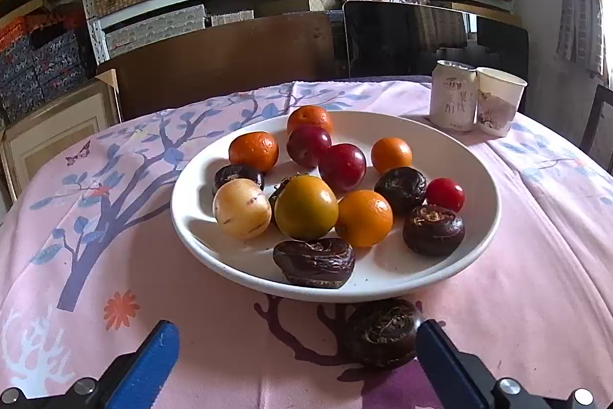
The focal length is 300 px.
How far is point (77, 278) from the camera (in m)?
0.205
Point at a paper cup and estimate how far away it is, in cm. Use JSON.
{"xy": [501, 89], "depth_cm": 28.0}
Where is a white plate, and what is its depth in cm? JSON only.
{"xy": [387, 269], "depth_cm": 17.9}
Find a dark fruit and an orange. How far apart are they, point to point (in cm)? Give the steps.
Dark fruit: pixel (324, 262), depth ≈ 15.1 cm
Orange: pixel (365, 222), depth ≈ 17.7 cm
Gap across the image ≈ 3.5 cm
Depth gap = 17.7 - 15.1 = 2.6 cm
Total distance = √(gap across the image² + depth gap²) = √(3.5² + 2.6²) = 4.4 cm
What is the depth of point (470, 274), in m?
0.180
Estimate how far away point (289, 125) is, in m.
0.292
